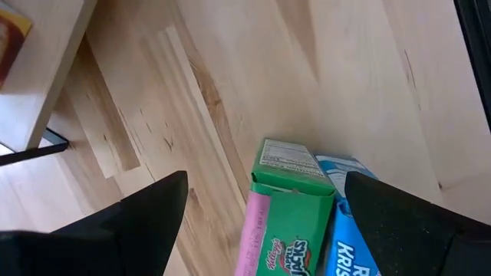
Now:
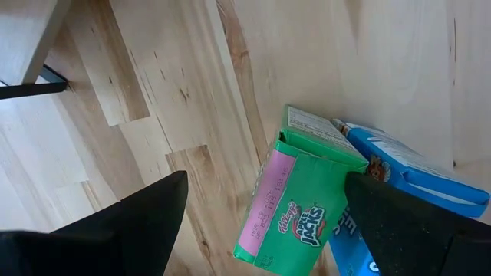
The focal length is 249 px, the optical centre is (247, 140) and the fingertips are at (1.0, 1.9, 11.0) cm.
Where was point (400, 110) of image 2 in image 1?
[373, 137]
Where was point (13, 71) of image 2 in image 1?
[19, 140]
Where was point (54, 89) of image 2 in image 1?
[56, 150]
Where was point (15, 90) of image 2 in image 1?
[20, 155]
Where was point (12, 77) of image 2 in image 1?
[18, 145]
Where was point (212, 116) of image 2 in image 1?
[195, 160]
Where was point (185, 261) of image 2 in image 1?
out of view
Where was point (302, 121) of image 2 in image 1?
[275, 155]
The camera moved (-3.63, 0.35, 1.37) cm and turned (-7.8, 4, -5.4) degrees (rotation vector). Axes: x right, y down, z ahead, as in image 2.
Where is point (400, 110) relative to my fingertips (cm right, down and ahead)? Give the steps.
Match in image 1: (373, 137)
Lens distortion: small
Without the rotation = (373, 137) rotated by (7.8, -4, 5.4) degrees = (354, 114)
Shift in x = 354 − 400 = -46 px
Pixels from centre = 354 − 247 = 107 px
Depth = (focal length × move right − pixels from centre × move ahead) ÷ shift = (249 × (-3.63) − 107 × 1.37) ÷ (-46) = (-903.87 − 146.59) ÷ (-46) = -1050.46 ÷ (-46) = 22.8 cm
Right of the camera ≈ 14.2 cm
Down from the camera ≈ -2.7 cm
Offset = (right, down, depth) − fingertips = (14.2, -2.7, 22.8) − (1.0, 1.9, 11.0) = (13.2, -4.6, 11.8) cm
Is that point where the fingertips would close? no
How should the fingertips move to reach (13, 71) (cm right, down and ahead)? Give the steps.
Match in image 1: (19, 140)
Lens distortion: small
Without the rotation = (19, 140) rotated by (7.8, -4, 5.4) degrees = (-17, 80)
Shift in x = -17 − 13 = -30 px
Pixels from centre = -17 − 247 = -264 px
Depth = (focal length × move right − pixels from centre × move ahead) ÷ shift = (249 × (-3.63) − (-264) × 1.37) ÷ (-30) = (-903.87 − (-361.68)) ÷ (-30) = -542.19 ÷ (-30) = 18.1 cm
Right of the camera ≈ -17.2 cm
Down from the camera ≈ -5.0 cm
Offset = (right, down, depth) − fingertips = (-17.2, -5.0, 18.1) − (1.0, 1.9, 11.0) = (-18.2, -6.9, 7.1) cm
Is that point where the fingertips would close? no
